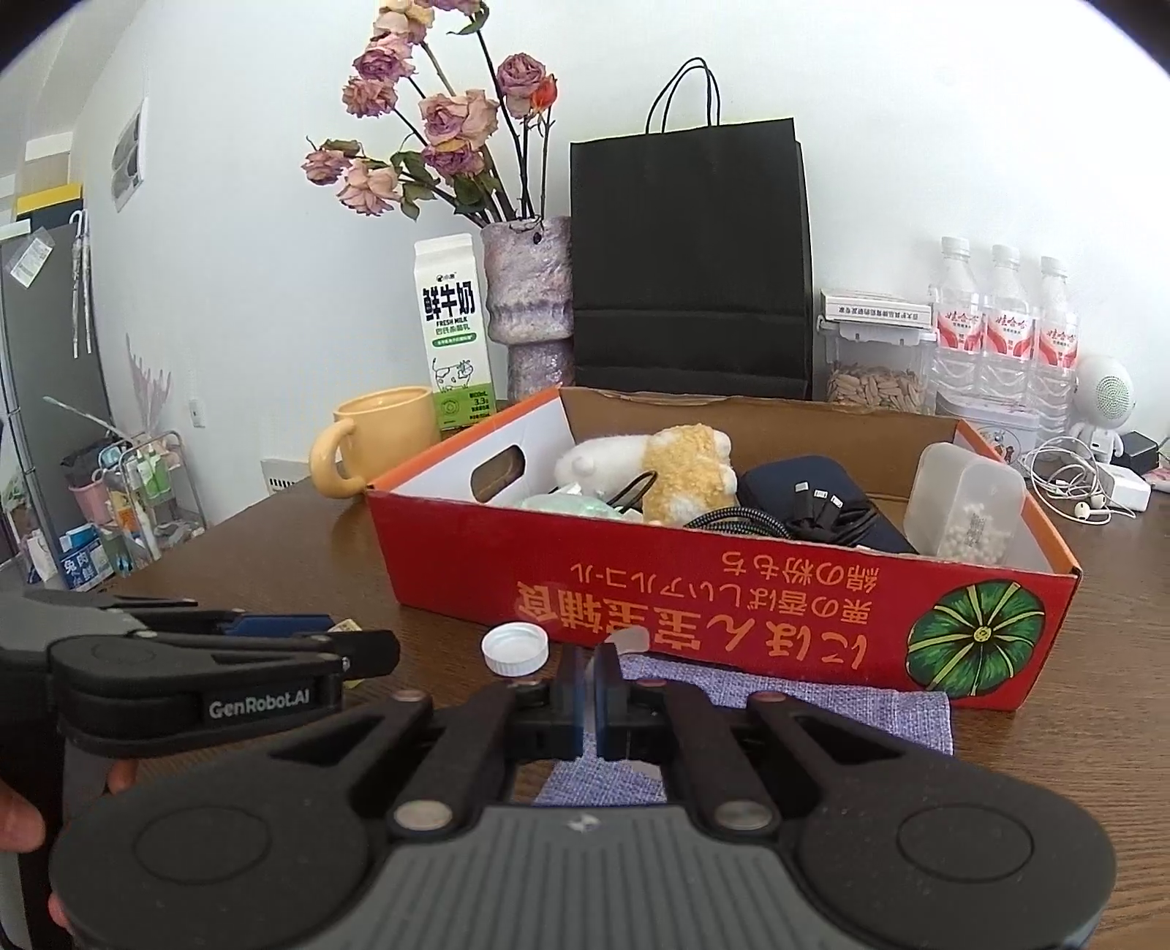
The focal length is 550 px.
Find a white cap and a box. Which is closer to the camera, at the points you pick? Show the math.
White cap: pixel (513, 647), depth ≈ 24.2 cm
Box: pixel (757, 605), depth ≈ 20.0 cm
Compare the depths: 20.0 < 24.2
Answer: box
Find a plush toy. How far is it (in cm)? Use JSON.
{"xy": [688, 457], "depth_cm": 32.0}
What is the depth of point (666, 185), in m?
0.470
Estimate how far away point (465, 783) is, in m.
0.062
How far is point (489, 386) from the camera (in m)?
0.624
